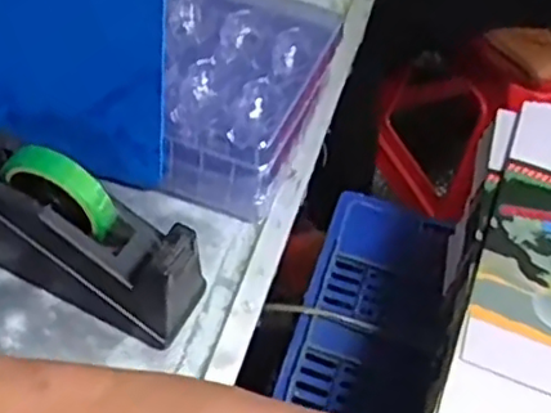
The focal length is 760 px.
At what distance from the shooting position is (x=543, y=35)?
3.842ft

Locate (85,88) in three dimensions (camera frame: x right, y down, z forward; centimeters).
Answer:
(-16.4, -10.2, 65.1)

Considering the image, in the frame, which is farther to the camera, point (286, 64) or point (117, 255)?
point (286, 64)

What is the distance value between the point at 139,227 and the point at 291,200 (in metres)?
0.18

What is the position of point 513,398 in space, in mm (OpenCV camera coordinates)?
(206, 167, 670)

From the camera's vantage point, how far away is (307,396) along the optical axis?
87.2 cm

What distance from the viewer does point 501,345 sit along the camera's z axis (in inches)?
26.41

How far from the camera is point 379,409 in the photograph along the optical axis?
2.850 feet

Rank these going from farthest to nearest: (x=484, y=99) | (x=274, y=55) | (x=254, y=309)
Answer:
(x=484, y=99), (x=274, y=55), (x=254, y=309)

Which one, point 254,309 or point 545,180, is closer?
point 254,309

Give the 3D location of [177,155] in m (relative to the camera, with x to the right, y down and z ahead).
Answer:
(-0.087, -0.046, 0.671)

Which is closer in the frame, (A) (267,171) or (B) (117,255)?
(B) (117,255)

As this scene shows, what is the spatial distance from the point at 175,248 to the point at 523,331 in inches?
12.80

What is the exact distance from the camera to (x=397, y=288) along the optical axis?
3.203 ft

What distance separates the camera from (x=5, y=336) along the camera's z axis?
0.61 meters

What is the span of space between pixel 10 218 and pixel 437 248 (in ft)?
1.94

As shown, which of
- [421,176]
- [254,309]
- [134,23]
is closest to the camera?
[134,23]

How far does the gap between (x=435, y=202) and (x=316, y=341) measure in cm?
61.8

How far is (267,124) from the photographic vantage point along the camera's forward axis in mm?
663

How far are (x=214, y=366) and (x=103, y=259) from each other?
0.417ft

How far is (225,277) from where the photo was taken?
0.67 metres

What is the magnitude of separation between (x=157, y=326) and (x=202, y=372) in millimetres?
56

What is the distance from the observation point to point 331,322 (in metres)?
0.92
